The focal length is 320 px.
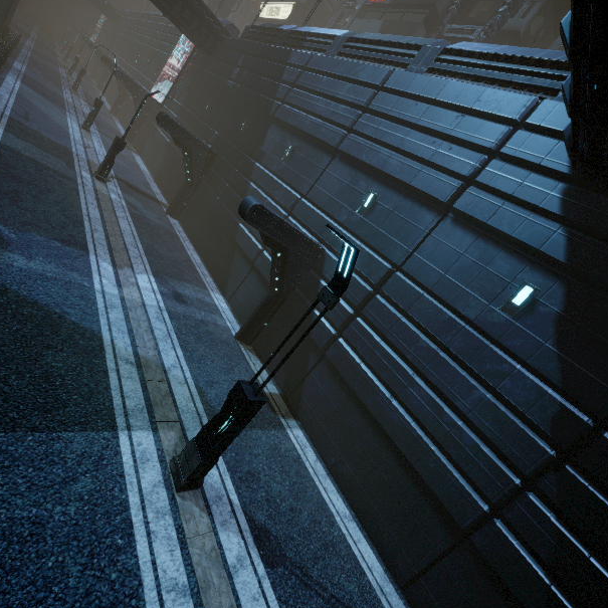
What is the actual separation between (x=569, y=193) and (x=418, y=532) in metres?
9.01

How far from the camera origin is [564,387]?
689 cm

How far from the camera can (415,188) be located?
34.2 ft

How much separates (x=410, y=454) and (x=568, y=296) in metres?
5.32

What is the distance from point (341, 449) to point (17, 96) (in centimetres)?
2757

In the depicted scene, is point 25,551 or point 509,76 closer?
point 25,551

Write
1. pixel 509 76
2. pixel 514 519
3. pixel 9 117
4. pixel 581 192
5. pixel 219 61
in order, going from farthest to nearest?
pixel 219 61 → pixel 9 117 → pixel 509 76 → pixel 581 192 → pixel 514 519

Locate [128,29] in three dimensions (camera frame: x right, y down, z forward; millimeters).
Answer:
(-28530, -44494, 52968)

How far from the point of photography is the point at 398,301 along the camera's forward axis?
380 inches

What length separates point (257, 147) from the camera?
57.9ft

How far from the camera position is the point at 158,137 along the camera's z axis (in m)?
27.9

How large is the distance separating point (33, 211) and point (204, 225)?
28.6 feet

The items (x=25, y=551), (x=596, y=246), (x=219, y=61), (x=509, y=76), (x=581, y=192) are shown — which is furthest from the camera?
(x=219, y=61)

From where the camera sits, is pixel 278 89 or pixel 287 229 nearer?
pixel 287 229

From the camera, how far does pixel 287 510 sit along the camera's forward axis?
7544mm

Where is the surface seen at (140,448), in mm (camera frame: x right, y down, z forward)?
(-3256, 2881, 6418)

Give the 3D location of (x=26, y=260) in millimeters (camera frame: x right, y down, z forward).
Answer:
(-7424, -1152, 8725)

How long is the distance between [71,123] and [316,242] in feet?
77.8

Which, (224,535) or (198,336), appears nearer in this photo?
(224,535)

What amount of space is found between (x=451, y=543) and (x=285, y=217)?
40.5ft

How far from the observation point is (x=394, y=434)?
8.62m

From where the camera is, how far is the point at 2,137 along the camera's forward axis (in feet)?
46.1

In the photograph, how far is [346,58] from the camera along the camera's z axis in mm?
15336
